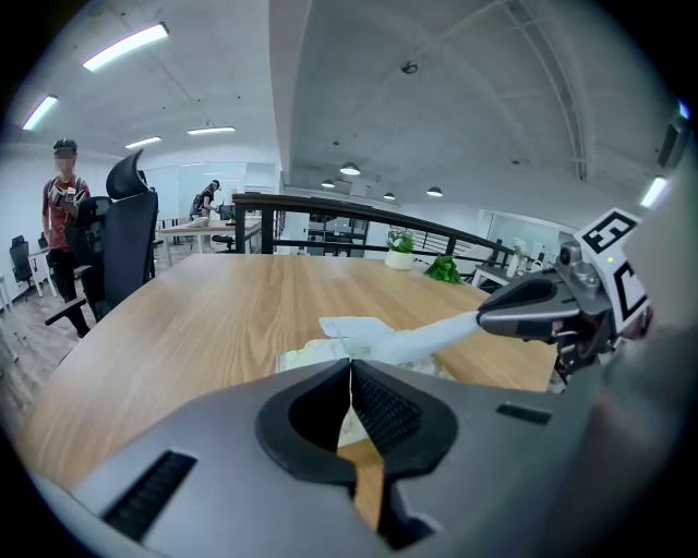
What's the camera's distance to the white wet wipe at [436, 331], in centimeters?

Roughly 16.7 centimeters.

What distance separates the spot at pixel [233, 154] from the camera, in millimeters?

Roughly 3491 millimeters.

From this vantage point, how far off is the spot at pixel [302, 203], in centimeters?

Roughly 75.5 centimeters.

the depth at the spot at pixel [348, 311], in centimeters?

Roughly 35.9 centimeters.

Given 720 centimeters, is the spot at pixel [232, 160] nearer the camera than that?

Yep.

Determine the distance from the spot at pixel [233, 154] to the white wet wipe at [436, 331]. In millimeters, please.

Roughly 6001 millimeters.

